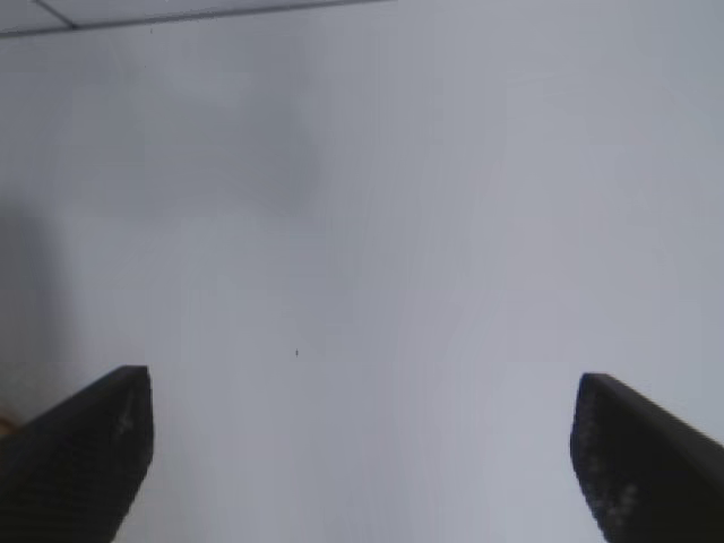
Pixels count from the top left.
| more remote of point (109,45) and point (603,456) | point (109,45) |
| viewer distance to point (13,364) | 12.3 in |
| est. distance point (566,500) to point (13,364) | 12.0 in |
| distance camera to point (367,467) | 12.4 in |
